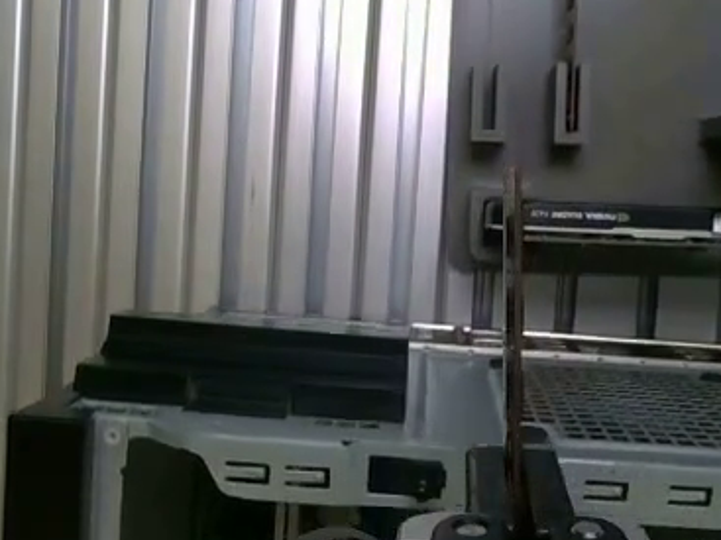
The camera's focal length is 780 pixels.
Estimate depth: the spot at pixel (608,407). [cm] 24.3
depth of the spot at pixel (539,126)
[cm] 34.3
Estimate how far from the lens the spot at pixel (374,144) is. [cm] 35.9
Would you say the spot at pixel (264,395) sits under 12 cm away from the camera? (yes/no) no
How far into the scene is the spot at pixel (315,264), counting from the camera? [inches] 14.5
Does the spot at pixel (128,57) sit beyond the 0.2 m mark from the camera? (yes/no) yes
